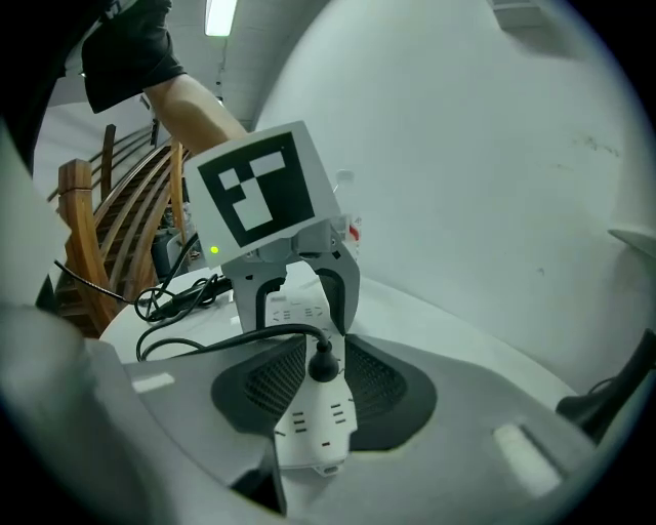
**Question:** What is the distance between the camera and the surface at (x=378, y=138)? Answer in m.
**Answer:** The surface at (x=378, y=138) sits about 0.294 meters away.

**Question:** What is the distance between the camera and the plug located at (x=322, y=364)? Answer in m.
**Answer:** The plug located at (x=322, y=364) sits about 0.107 meters away.

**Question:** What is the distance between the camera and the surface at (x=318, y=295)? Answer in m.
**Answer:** The surface at (x=318, y=295) sits about 0.240 meters away.

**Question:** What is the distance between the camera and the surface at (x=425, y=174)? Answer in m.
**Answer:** The surface at (x=425, y=174) sits about 0.232 meters away.

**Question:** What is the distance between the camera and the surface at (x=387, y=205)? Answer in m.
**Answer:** The surface at (x=387, y=205) sits about 0.316 meters away.

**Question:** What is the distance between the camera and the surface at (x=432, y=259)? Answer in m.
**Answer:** The surface at (x=432, y=259) sits about 0.252 meters away.

